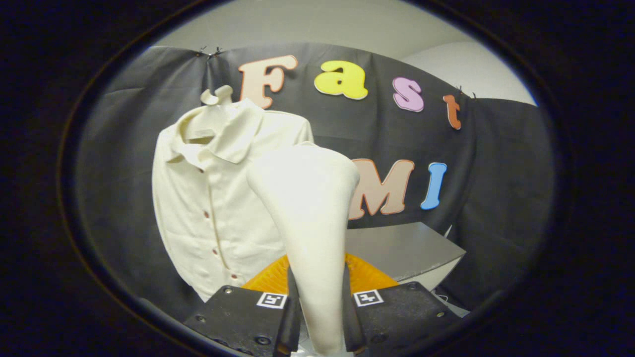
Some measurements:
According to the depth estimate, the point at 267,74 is 52 cm from the camera.
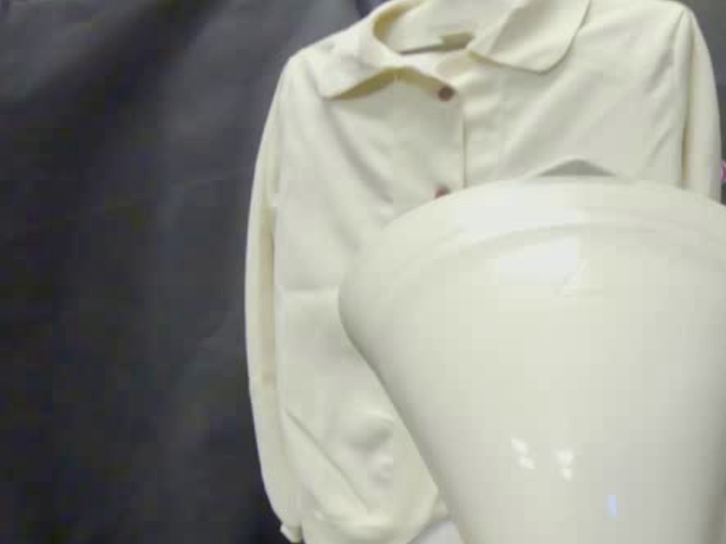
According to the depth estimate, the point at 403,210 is 45 cm from the camera.
